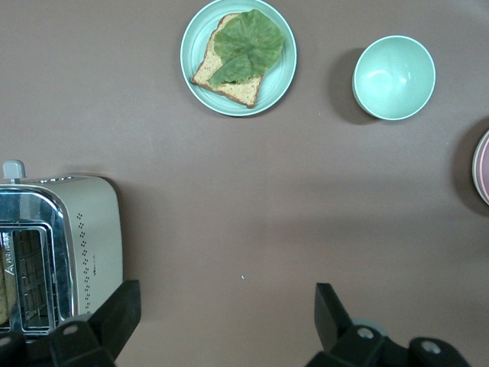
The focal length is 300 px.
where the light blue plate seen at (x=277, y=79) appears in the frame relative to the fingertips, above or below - above
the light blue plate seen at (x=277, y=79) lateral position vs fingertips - 64 mm right
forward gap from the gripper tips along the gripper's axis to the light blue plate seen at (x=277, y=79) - 380 mm
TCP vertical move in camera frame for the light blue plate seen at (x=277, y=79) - up
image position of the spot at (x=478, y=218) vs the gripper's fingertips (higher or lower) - higher
